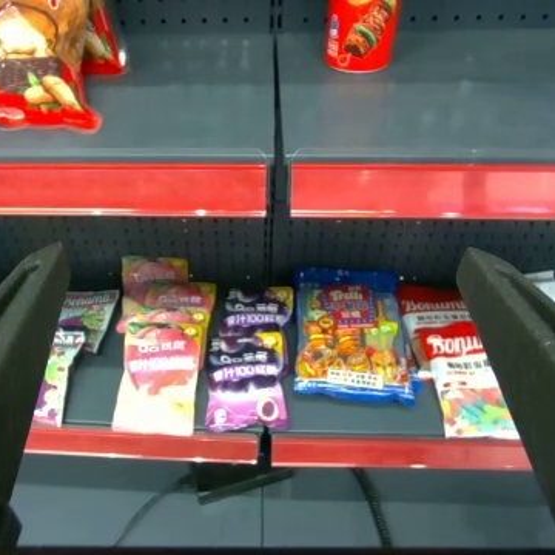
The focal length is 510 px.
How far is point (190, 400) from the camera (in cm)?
68.5
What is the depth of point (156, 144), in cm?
39.8
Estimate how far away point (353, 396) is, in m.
0.676
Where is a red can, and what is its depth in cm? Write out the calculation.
Location: (361, 22)
Opposite edges: (327, 36), (393, 36)
Size in pixels = 393 - 327 = 66 px
Physical size: about 6.2 cm
Distance = focal length * physical size / size in pixels = 510 * 6.2 / 66 = 47.9 cm
